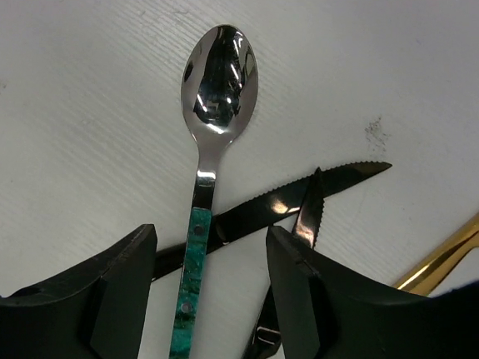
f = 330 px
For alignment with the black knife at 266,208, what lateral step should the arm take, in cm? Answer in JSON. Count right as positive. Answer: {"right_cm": 3.3}
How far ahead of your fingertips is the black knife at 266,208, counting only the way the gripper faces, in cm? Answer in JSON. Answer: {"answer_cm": 3.4}
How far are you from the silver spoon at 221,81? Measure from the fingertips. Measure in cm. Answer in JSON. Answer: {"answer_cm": 7.6}
